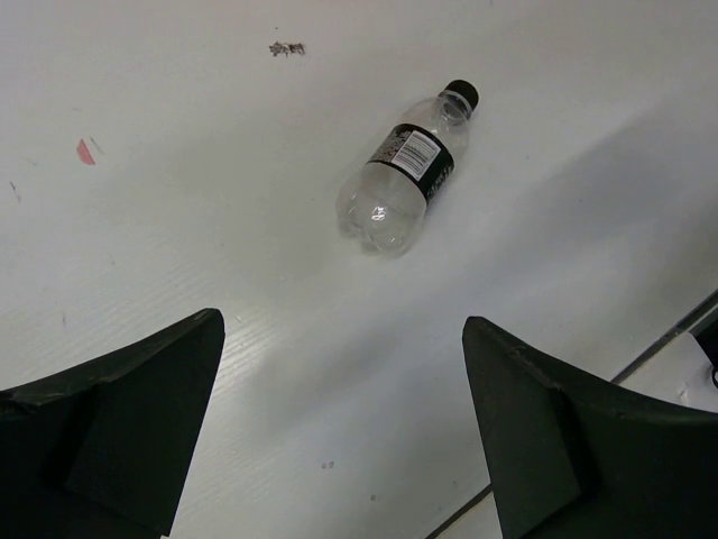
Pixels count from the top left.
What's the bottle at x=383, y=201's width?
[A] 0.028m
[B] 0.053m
B
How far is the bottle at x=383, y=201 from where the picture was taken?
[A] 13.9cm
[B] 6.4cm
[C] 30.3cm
C
